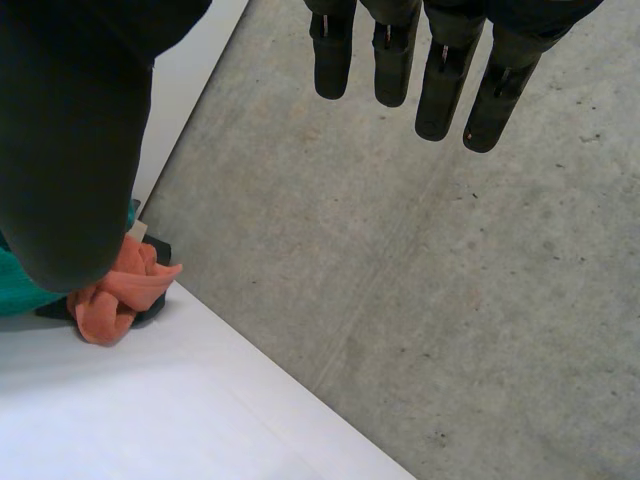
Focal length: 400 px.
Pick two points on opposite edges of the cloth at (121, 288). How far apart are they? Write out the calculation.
Physical size ≈ 15.2 cm
Endpoints: (80, 332), (155, 254)
Size in pixels = √((155 - 80)² + (332 - 254)²) = 108 px
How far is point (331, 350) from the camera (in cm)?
69.0
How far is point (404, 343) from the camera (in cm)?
63.8
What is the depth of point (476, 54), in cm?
65.4
